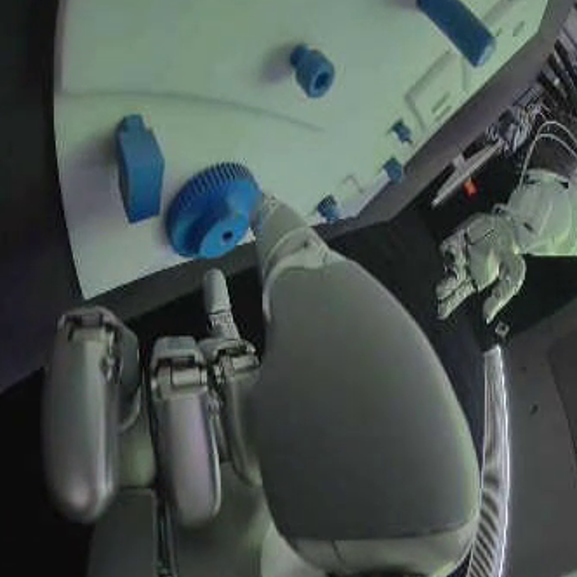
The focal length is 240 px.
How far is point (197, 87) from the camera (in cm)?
6.3
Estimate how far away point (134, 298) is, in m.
0.165
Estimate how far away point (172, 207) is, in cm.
11.0
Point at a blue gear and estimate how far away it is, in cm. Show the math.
Position in the image: (211, 214)
Endpoints: (175, 250), (251, 174)
Span in pixels = √((251 − 175)² + (250 − 174)²) = 107 px
Actual span ≈ 5.5 cm
Depth = focal length × actual span ÷ span in pixels = 240 × 5.5 ÷ 107 = 12.3 cm
